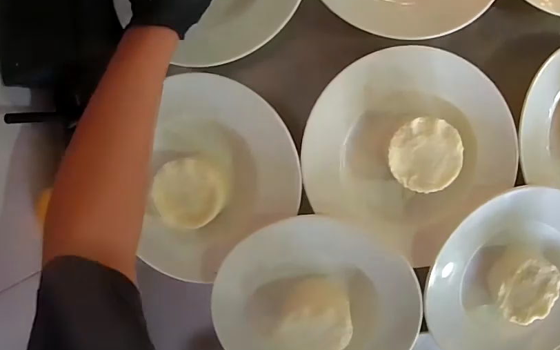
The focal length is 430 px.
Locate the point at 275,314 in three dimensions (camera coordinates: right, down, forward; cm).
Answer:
(-0.7, 17.7, 51.9)

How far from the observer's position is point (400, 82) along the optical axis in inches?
18.06

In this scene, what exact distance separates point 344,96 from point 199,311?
381mm

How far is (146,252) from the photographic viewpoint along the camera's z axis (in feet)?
1.763

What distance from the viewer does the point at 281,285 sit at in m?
0.509

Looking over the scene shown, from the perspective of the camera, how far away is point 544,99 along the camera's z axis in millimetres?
430

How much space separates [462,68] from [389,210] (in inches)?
7.29

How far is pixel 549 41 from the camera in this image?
0.469 m

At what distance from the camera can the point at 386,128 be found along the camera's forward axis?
467 millimetres

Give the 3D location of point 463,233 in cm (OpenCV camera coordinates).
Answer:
(21.1, 7.0, 45.5)

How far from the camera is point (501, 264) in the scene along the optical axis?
19.41 inches

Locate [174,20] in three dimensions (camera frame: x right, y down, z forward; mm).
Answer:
(-104, -149, 387)

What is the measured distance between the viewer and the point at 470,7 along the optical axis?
423mm

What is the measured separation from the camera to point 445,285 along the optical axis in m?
0.468
